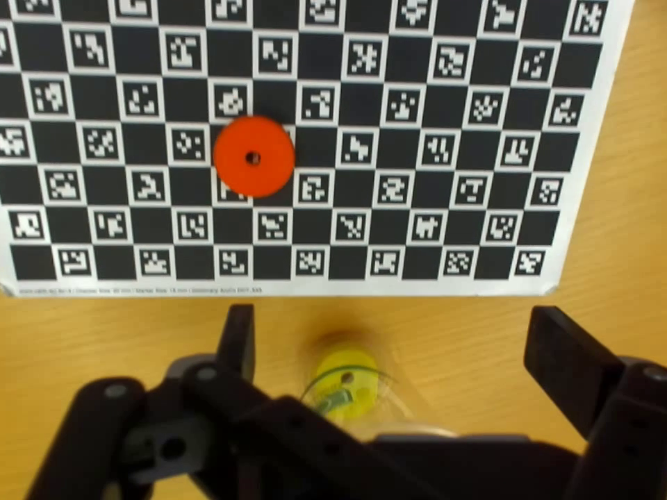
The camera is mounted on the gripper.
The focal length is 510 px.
Please report the distance between the lens and the point at (416, 287). Answer in metres. No need to be exact. Return JSON.
Answer:
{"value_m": 0.28}
Please report the distance between the lens and the point at (140, 94). Answer in metres. No need to be exact. Return JSON.
Answer:
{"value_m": 0.22}
Please report the distance between the lens and the point at (313, 110). Answer in metres. No need to be exact. Return JSON.
Answer:
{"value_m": 0.24}
Please report the distance between the lens and the yellow block seen at (363, 378). Answer in metres. No need to be exact. Return JSON.
Answer:
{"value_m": 0.30}
Please report the distance between the lens and the point at (344, 339). Answer in metres. No need to be exact. Return JSON.
Answer:
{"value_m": 0.29}
Please report the distance between the lens and the point at (206, 35). Answer in metres. No need to be exact. Return JSON.
Answer:
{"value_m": 0.22}
